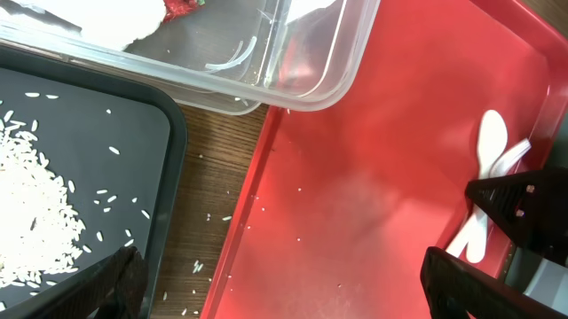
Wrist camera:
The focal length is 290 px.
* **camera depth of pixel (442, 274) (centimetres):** 8.3
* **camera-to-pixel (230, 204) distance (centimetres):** 20.9
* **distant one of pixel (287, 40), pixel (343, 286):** pixel (343, 286)
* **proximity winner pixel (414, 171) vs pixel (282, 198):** pixel (282, 198)
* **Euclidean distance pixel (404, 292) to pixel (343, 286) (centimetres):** 7.4
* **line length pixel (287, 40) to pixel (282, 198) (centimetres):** 11.3
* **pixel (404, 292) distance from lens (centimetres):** 28.2
